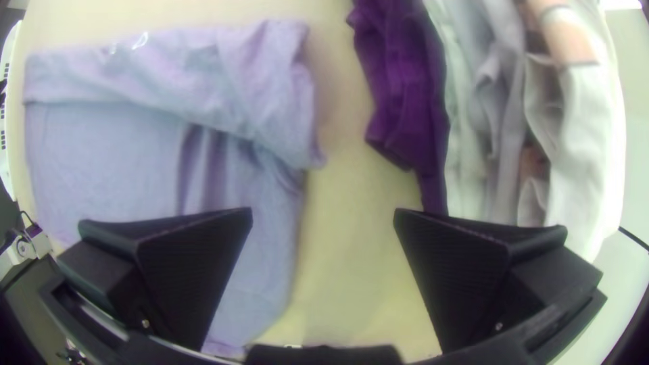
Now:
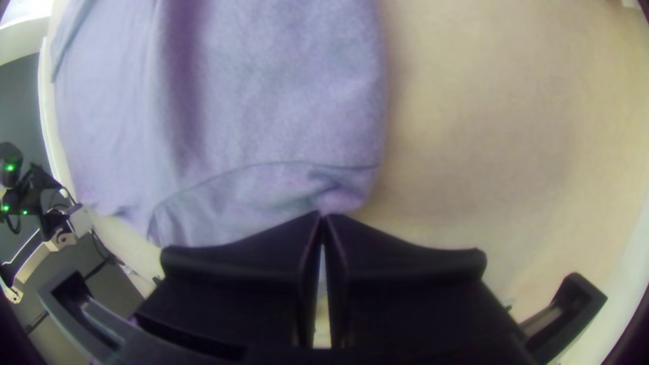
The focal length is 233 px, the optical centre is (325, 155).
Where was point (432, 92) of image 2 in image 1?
[311, 278]
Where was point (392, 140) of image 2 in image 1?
[293, 289]
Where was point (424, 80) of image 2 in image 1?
[309, 275]
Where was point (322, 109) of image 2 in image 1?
[269, 280]
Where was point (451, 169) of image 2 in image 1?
[316, 299]
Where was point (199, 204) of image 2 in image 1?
hidden
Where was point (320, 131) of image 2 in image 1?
[267, 285]
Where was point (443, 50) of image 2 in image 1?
[319, 267]
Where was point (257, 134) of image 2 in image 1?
[239, 280]
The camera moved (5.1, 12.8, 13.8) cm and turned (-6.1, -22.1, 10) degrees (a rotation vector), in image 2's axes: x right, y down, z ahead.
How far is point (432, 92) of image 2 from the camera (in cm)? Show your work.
In image 1: (311, 278)
Lens distortion: too large to triangulate
Depth by eye ~ 8.5 cm
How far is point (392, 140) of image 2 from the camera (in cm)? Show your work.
In image 1: (293, 289)
Lens distortion: too large to triangulate
Depth by eye ~ 9.6 cm
